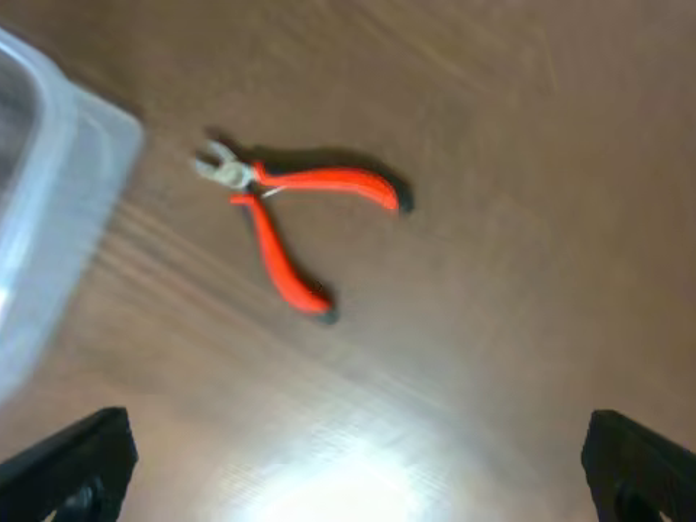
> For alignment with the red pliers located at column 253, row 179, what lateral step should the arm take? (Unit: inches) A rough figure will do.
2 in to the left
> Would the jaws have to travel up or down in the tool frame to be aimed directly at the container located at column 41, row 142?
Up
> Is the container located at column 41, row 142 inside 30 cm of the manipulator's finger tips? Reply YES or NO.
YES
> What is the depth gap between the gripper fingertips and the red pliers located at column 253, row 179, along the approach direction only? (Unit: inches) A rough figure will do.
Approximately 6 in
